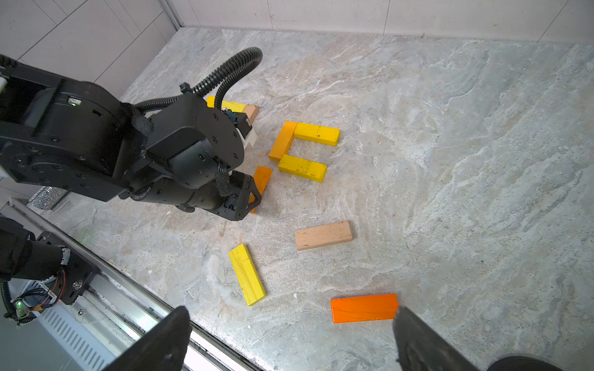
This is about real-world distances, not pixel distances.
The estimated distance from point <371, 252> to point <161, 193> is 296 millimetres.
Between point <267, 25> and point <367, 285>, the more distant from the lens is point <267, 25>.
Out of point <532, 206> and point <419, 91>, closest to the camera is point <532, 206>.
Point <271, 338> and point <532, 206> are 423 millimetres apart.
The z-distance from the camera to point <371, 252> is 322 millimetres.
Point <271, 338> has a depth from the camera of 304 millimetres.
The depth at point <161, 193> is 230 millimetres.
